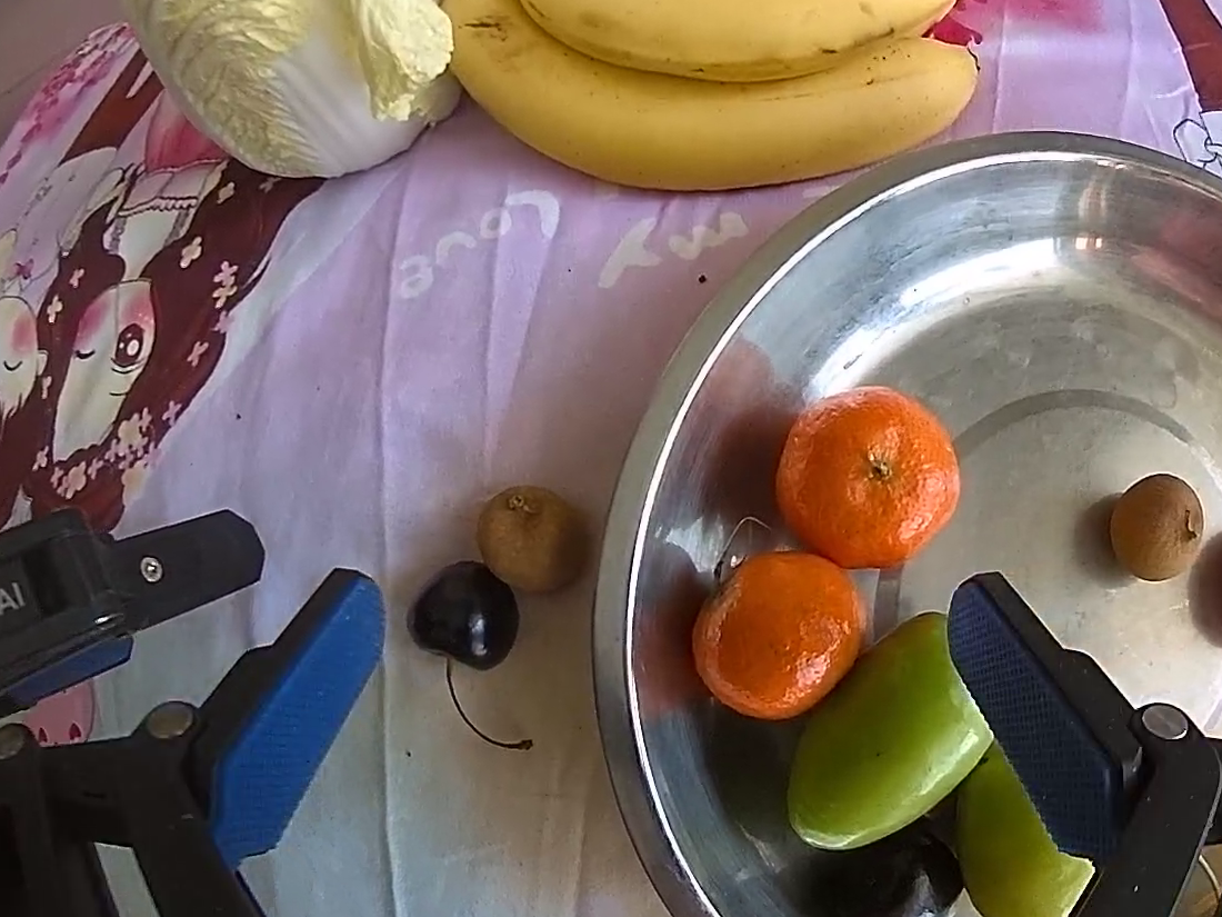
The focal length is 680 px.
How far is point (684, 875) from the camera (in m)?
0.110
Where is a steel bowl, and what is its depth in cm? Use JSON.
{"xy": [1101, 316], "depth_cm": 16.3}
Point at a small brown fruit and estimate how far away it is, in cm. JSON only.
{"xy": [533, 541], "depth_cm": 15.4}
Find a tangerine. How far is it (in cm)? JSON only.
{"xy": [867, 471], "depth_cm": 13.3}
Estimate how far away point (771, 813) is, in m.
0.132
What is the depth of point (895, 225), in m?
0.159
